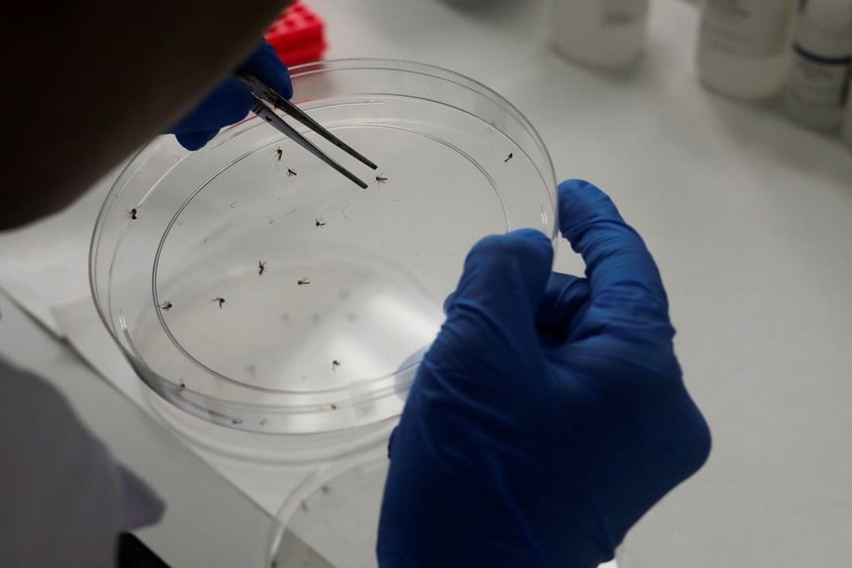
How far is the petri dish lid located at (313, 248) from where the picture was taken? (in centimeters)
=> Approximately 48.0 centimetres
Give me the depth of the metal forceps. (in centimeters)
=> Approximately 41.6 centimetres
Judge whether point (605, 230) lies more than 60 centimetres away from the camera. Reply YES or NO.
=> NO
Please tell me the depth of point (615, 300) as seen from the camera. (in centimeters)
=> Approximately 36.9 centimetres
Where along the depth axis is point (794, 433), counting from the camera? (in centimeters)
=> Approximately 44.1 centimetres
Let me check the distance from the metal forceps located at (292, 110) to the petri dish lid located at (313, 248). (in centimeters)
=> Approximately 7.5 centimetres
